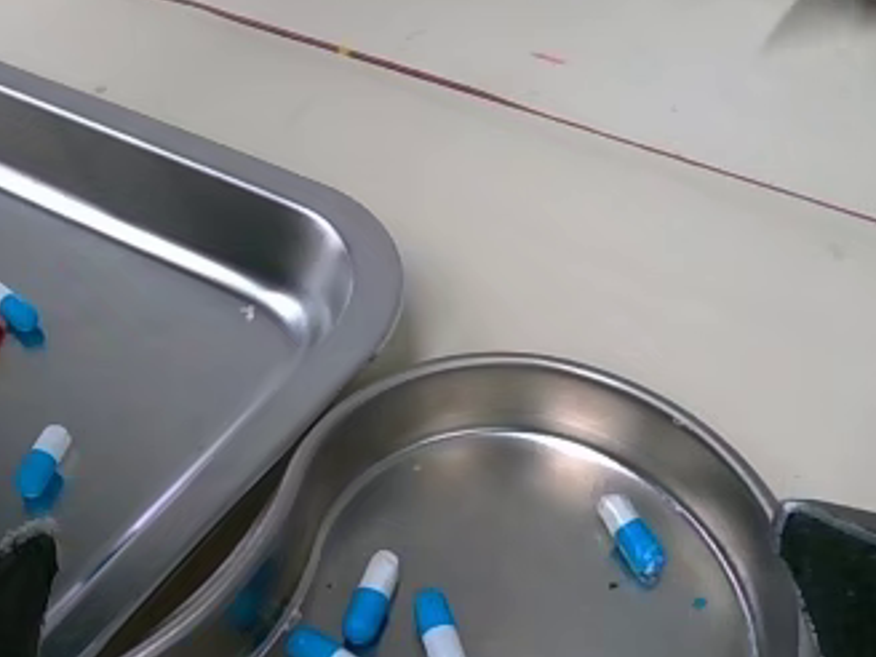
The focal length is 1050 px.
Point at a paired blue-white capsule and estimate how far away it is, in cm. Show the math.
Position in the image: (364, 620)
Endpoints: (357, 644), (388, 550)
Span in the image = √((388 − 357)² + (644 − 550)²) = 99 px
Actual span ≈ 2.2 cm
Depth = focal length × actual span / span in the image = 1050 × 2.2 / 99 = 23.3 cm
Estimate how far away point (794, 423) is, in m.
0.241
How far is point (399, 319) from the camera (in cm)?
24.7
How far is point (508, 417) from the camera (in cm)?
23.9
